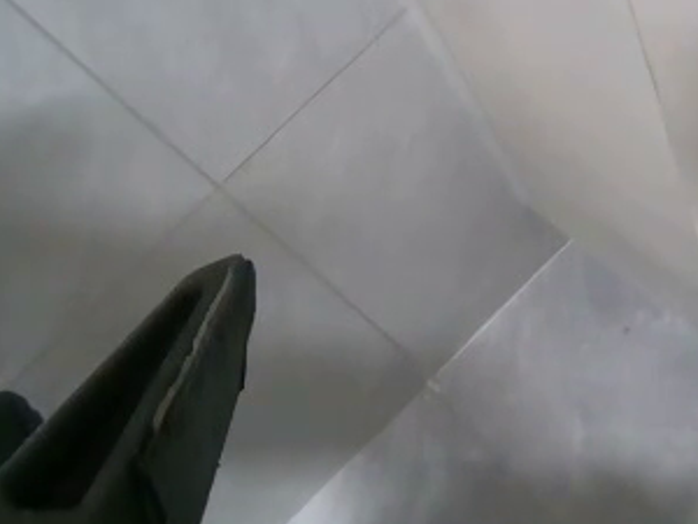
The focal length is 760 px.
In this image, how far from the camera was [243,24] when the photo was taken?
1.760 feet

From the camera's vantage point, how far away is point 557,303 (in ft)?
2.809

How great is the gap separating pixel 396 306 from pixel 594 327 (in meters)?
0.239

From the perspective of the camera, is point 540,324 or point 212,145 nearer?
point 212,145

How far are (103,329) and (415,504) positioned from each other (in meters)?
0.405

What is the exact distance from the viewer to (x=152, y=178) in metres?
0.583

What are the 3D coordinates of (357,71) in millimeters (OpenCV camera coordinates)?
(9, -145, 596)

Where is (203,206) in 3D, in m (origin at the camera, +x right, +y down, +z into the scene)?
(-0.106, -0.041, 0.613)

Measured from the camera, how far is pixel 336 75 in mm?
590

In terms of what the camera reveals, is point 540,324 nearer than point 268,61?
No

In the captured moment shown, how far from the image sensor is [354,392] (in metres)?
0.810

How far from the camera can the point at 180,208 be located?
606 mm

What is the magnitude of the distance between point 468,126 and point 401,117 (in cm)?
6.9

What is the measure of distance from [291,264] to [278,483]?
302mm

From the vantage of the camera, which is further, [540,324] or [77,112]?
[540,324]

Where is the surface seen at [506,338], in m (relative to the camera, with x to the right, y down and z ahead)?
(0.186, 0.091, 0.881)

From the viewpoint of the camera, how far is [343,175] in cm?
64.5

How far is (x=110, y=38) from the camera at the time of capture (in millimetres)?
512

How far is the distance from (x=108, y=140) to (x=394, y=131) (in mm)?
220

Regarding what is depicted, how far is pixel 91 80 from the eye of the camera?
524mm

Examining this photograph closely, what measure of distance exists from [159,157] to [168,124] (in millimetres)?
27
